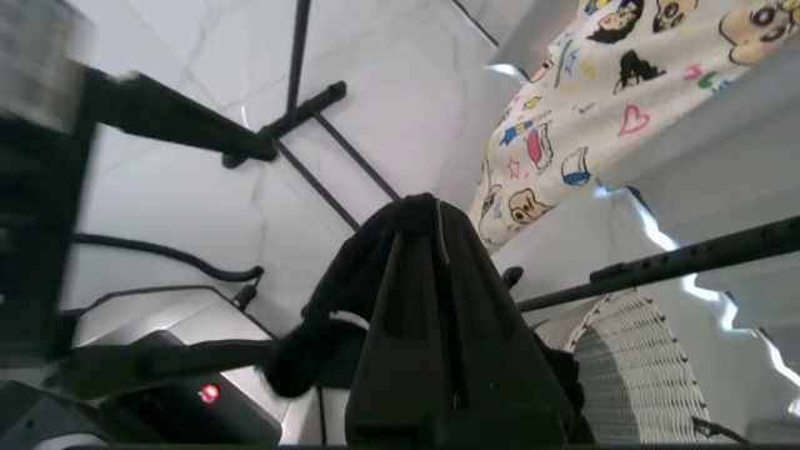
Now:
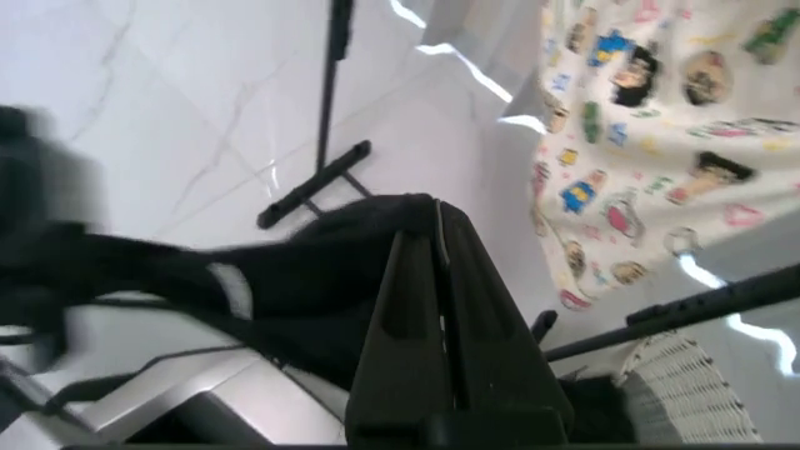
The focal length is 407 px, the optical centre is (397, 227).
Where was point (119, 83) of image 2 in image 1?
out of view
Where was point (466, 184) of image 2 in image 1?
[444, 135]
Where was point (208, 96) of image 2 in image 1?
[169, 19]
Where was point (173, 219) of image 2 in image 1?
[129, 152]
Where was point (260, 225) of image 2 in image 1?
[225, 165]
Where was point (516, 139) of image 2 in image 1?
[498, 89]
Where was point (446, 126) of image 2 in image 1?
[427, 72]
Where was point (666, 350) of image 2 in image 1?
[624, 307]
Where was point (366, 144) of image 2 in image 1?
[342, 85]
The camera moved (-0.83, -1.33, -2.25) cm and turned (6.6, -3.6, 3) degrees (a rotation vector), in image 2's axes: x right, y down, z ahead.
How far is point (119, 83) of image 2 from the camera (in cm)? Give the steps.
Same point in image 1: out of view, so can't triangulate
Depth by eye: about 112.0 cm
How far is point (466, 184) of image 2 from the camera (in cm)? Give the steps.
Same point in image 1: (444, 135)
Lens distortion: small
Without the rotation = (444, 135) rotated by (-6.6, 3.6, -3) degrees = (465, 180)
Disparity in y = 180 - 184 = -4 px, too small to triangulate
Depth by eye: about 126.5 cm
